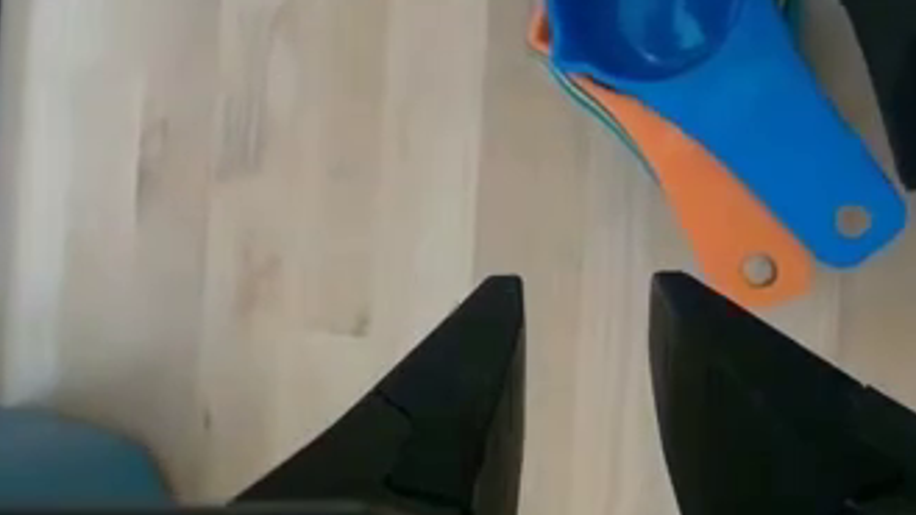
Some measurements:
1. Am I to the right of the blue measuring cup seen at column 666, row 23, meaning I should slide left?
[a] No [b] Yes
a
2. From the fingertips, how far forward (along the gripper axis) is the blue measuring cup seen at column 666, row 23?
[a] 42.2 cm [b] 18.8 cm [c] 28.2 cm
b
